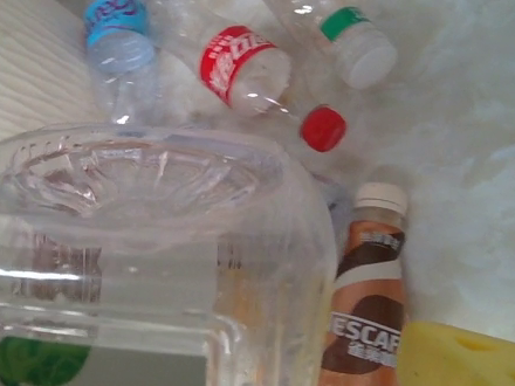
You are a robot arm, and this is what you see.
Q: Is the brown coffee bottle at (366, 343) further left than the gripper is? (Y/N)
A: N.
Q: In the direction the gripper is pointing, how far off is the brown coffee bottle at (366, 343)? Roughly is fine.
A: It's 12 cm.
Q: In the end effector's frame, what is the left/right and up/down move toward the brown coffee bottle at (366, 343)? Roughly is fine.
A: It's 10 cm to the right and 12 cm down.
